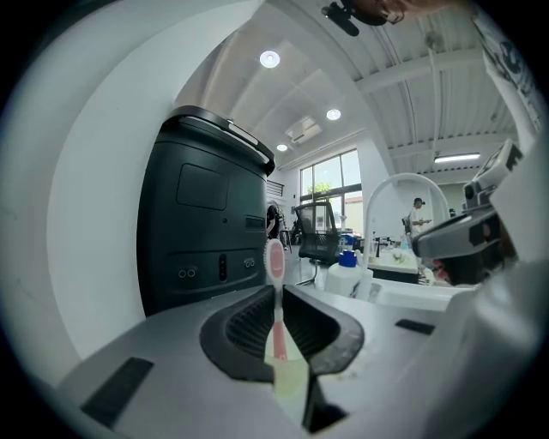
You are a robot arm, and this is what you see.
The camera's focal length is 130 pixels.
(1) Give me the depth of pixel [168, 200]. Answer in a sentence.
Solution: The range from the camera to pixel [168, 200] is 289 mm.
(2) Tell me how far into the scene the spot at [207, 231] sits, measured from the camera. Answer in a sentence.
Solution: As far as I can tell, the spot at [207, 231] is 367 mm from the camera.
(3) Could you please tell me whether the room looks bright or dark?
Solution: The room looks bright, with ceiling lights on and daylight coming through the window.
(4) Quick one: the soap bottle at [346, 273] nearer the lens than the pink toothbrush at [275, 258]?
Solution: No
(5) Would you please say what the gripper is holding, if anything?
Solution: It appears to be holding a pink and white toothbrush between its black ribbed fingers.
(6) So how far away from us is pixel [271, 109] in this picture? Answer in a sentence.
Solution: From the lens, pixel [271, 109] is about 3985 mm away.
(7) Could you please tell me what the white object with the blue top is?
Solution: It looks like a pump bottle, of the kind used for soap.
